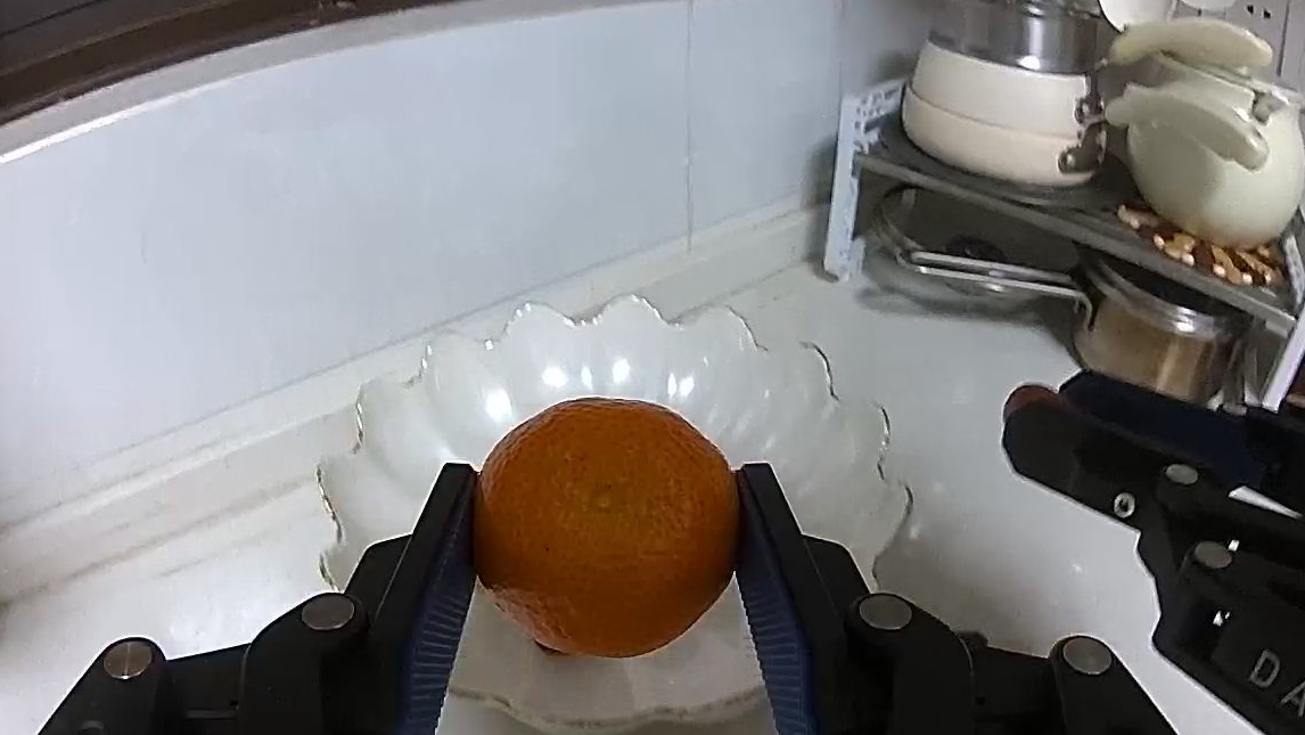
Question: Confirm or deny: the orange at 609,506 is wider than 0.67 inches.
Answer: yep

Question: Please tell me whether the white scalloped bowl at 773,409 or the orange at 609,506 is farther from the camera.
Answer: white scalloped bowl

